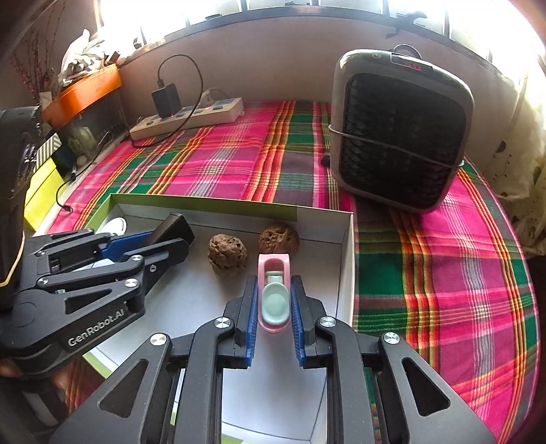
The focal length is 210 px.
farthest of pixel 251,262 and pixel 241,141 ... Pixel 241,141
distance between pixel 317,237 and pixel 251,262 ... 0.053 m
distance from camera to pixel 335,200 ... 0.186 m
